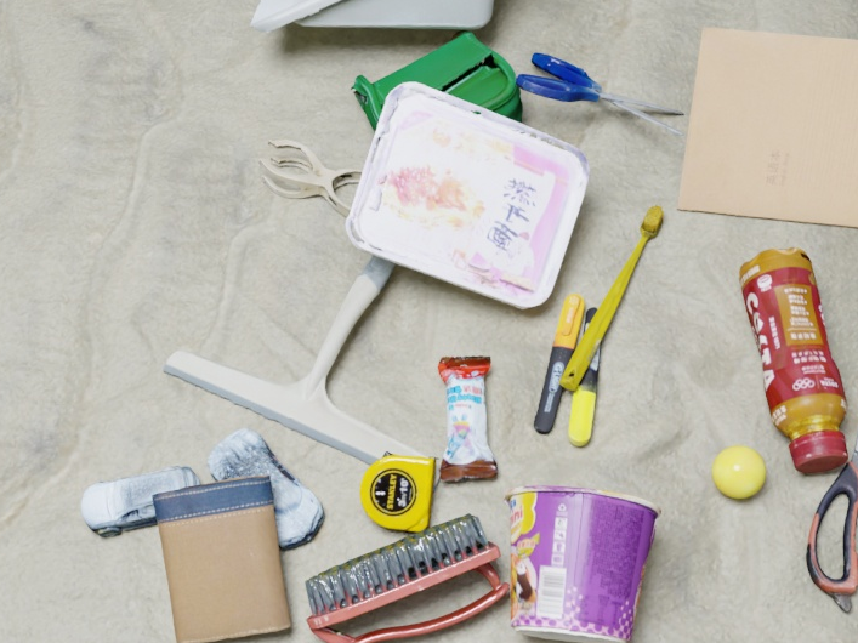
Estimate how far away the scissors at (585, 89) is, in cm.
95.8
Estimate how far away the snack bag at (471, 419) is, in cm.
87.0
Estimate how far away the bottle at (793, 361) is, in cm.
86.3
